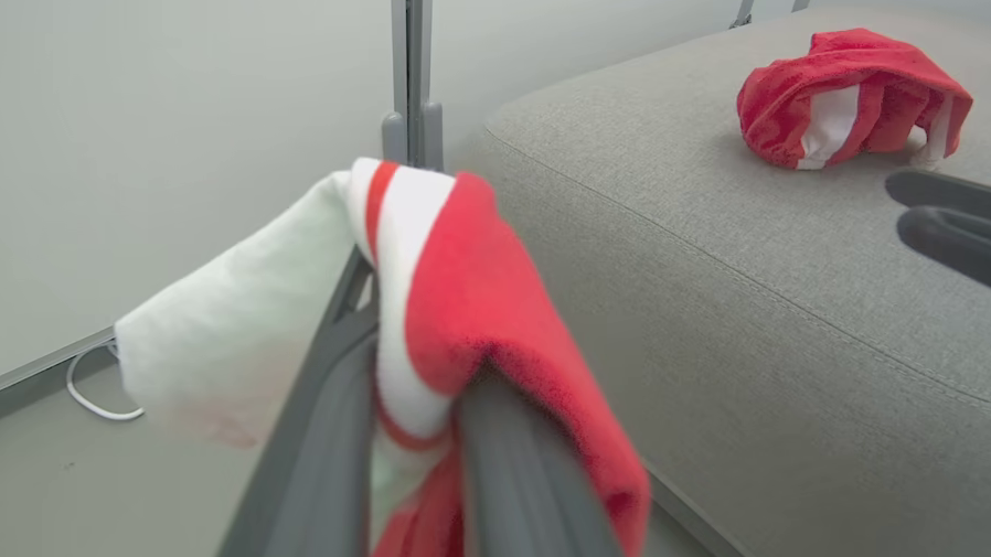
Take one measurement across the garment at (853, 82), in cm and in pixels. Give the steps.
Actual size ≈ 9.4 cm
Opposite edges: (851, 30), (856, 153)
Apparent size = sqrt((856 - 851)^2 + (153 - 30)^2) = 123 px
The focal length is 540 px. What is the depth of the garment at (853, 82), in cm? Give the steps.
Depth = focal length * actual size / apparent size = 540 * 9.4 / 123 = 41.3 cm
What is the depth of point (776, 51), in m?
0.69
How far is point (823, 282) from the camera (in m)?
0.36
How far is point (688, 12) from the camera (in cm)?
125.8
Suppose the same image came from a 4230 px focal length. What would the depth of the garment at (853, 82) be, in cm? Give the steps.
Depth = focal length * actual size / apparent size = 4230 * 9.4 / 123 = 323.3 cm
